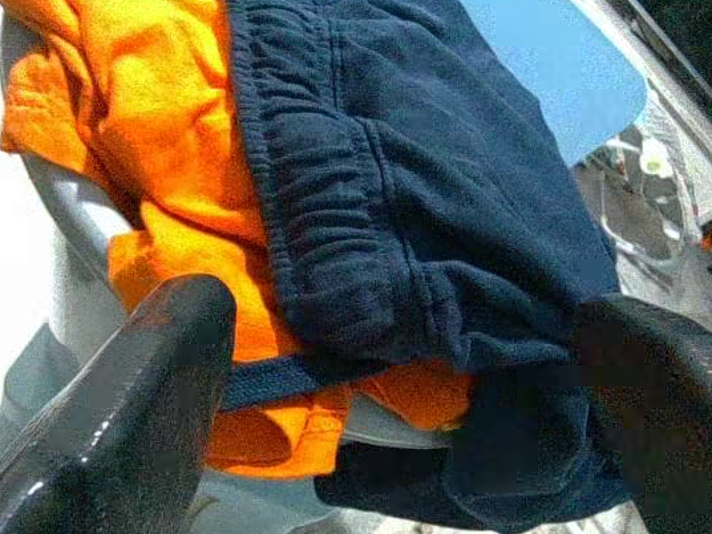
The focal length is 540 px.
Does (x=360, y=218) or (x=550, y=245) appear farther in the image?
(x=550, y=245)

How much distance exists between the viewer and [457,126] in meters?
0.224

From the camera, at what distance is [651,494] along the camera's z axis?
0.251ft

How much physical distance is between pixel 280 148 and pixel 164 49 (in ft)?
0.176

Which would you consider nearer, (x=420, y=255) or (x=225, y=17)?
(x=420, y=255)

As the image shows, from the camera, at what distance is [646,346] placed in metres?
0.077

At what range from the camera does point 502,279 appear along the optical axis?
0.541 ft

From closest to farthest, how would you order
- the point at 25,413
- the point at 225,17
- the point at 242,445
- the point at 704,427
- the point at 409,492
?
the point at 704,427, the point at 242,445, the point at 225,17, the point at 409,492, the point at 25,413

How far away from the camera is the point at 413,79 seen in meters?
0.237

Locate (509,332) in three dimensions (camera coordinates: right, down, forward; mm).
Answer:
(49, 21, 167)

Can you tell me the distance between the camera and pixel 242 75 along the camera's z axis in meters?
0.195

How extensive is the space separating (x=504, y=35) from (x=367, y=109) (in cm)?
27.8

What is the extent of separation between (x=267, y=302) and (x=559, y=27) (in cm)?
37.6

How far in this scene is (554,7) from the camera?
414 mm

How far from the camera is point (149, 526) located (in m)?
0.067

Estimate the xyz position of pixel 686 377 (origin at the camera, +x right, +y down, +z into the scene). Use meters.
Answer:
(0.043, 0.015, 0.068)

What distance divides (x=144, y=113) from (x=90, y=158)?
23mm
